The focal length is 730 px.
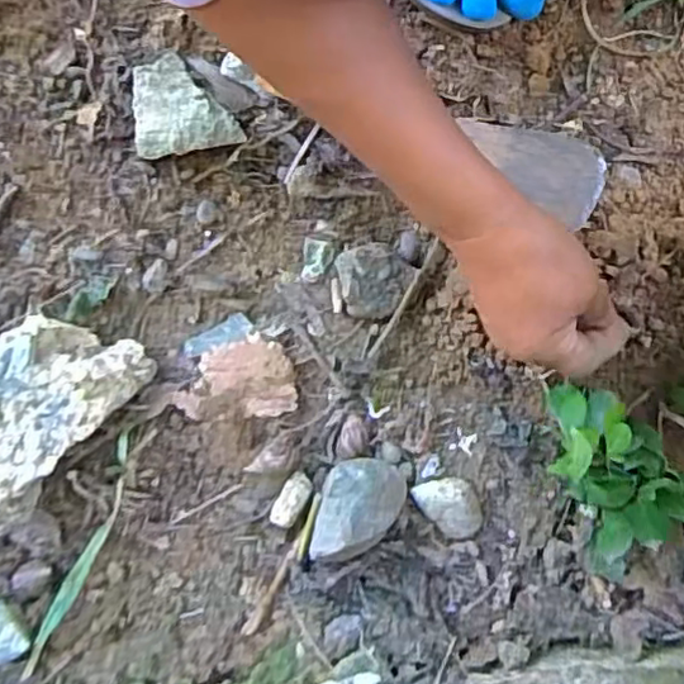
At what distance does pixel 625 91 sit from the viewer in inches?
18.61

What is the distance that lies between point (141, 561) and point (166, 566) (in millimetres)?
17

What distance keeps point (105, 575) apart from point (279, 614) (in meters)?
0.108

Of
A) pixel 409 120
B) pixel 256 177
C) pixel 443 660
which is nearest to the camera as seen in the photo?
pixel 409 120

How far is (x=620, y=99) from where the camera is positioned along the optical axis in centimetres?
47.4

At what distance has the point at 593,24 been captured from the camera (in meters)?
0.470

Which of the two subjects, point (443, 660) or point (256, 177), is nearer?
point (443, 660)

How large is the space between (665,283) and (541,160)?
0.392 ft

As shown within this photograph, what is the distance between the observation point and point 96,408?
48.9 centimetres

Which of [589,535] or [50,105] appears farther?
[50,105]

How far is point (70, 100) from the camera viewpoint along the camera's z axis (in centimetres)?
51.2

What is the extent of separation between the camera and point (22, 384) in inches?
19.21

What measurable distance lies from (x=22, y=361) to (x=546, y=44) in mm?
378

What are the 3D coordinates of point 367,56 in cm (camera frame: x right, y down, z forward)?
(1.0, -12.9, 31.7)

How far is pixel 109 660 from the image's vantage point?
0.502 meters

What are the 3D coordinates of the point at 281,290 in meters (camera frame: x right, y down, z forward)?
(-0.035, -0.039, 0.512)

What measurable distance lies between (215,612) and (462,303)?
8.61 inches

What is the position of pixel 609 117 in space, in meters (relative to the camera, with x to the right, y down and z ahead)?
(0.190, -0.158, 0.478)

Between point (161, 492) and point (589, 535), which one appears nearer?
point (589, 535)

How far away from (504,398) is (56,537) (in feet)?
0.904

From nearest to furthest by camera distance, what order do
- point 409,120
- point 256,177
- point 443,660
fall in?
point 409,120, point 443,660, point 256,177

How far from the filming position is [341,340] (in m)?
0.505

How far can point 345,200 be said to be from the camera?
1.656 feet
